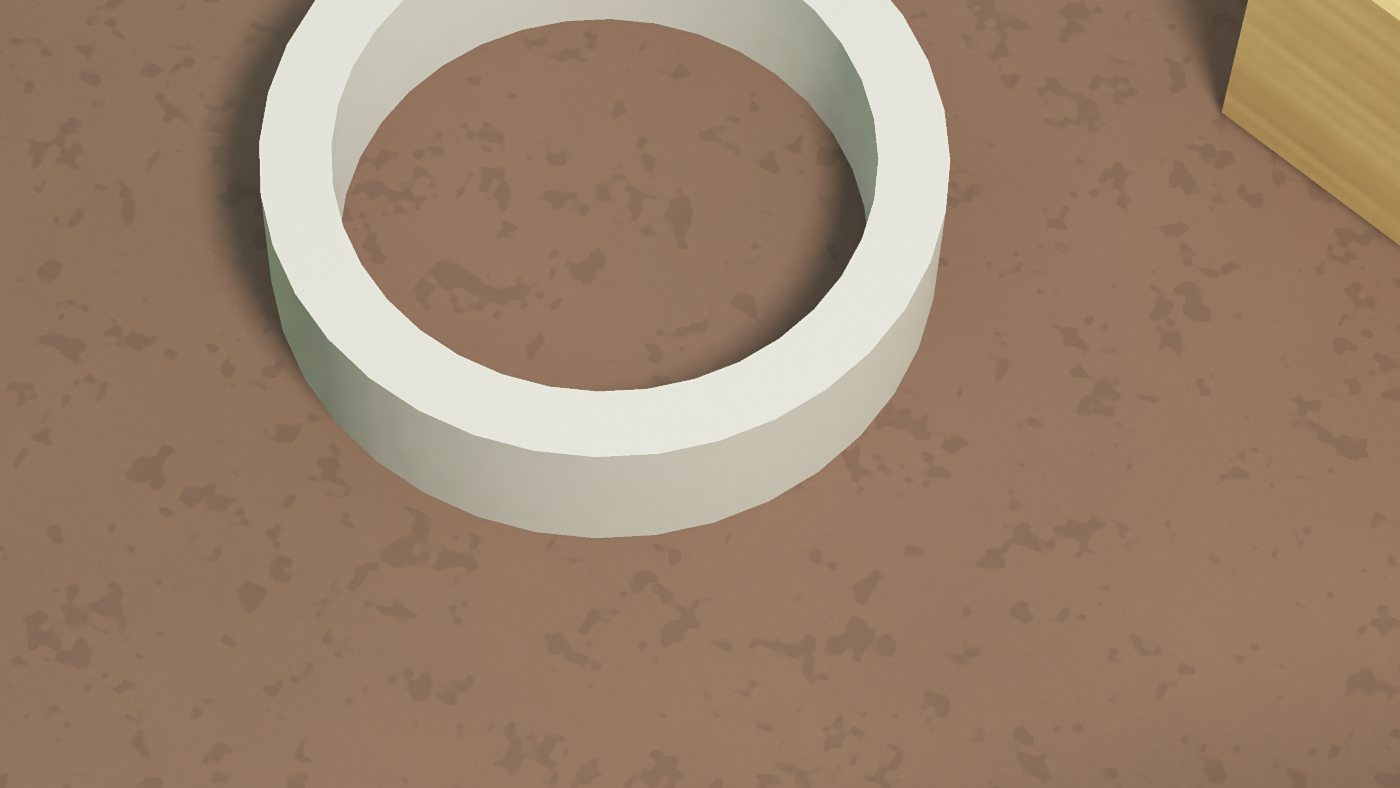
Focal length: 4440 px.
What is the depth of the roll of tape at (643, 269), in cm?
61.2
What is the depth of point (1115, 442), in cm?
62.4
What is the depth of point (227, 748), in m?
0.598
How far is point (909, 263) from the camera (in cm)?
60.9
